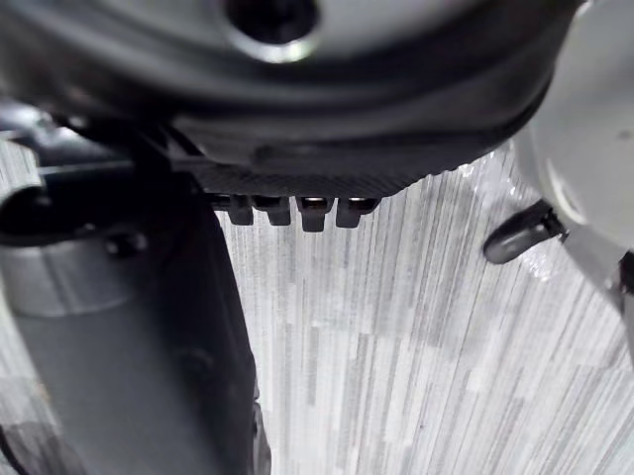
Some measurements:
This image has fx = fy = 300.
### How far apart, point to point, are pixel (x=489, y=328) and pixel (x=403, y=316) in mm?
About 181 millimeters, straight-line.

### which is nearer, pixel (x=589, y=147) or pixel (x=227, y=104)
Should be pixel (x=227, y=104).

### Which one's further back, pixel (x=489, y=328) or pixel (x=583, y=113)?
The farther one is pixel (x=489, y=328).

### Between pixel (x=346, y=260) and pixel (x=589, y=147), how far is it in mm?
Somewhere around 545 millimeters.

### distance camera pixel (x=403, y=316)
Answer in mm.
The camera is 672 millimeters from pixel (x=403, y=316).

